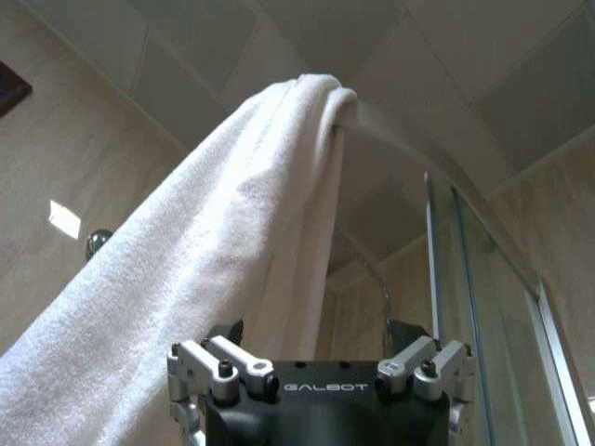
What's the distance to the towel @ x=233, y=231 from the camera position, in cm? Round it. 33 cm
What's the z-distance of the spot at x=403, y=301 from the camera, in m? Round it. 1.22 m
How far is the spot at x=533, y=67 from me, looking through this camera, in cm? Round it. 84 cm
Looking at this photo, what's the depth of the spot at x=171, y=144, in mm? 1273 mm
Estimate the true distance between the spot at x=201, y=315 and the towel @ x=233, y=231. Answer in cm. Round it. 8 cm
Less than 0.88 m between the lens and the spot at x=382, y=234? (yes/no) no
